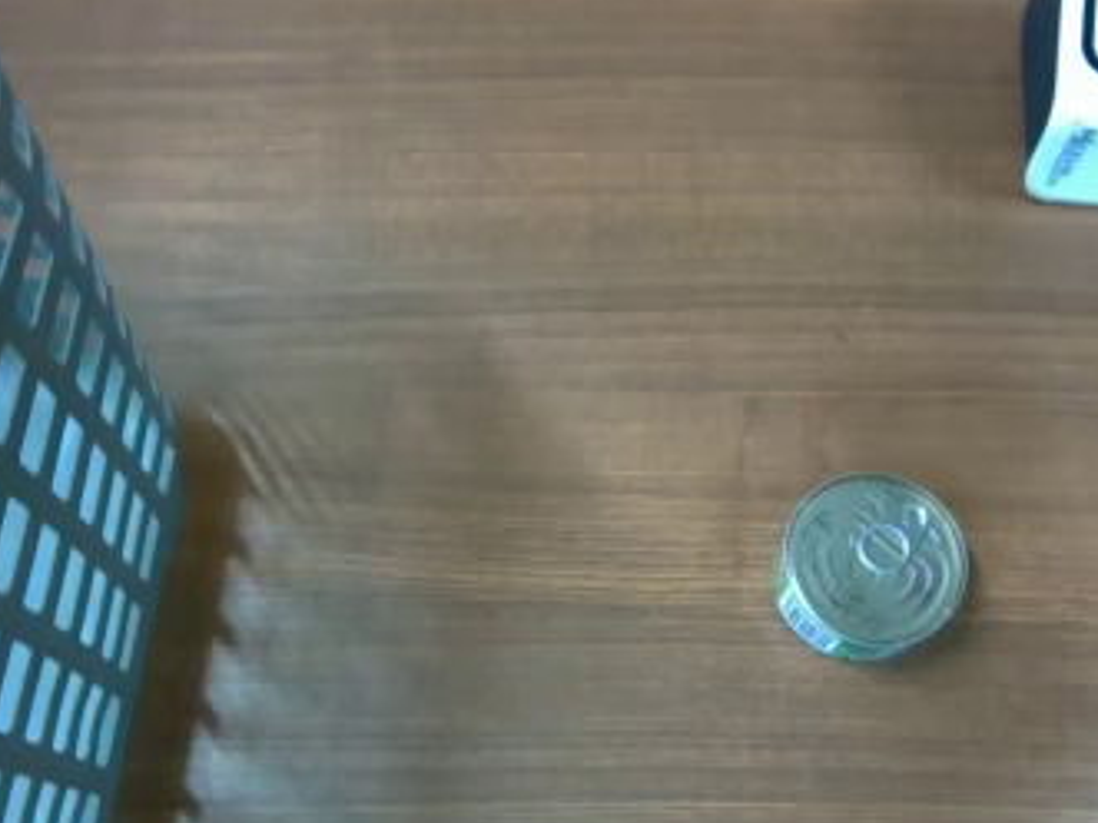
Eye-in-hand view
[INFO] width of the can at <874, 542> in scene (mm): 77
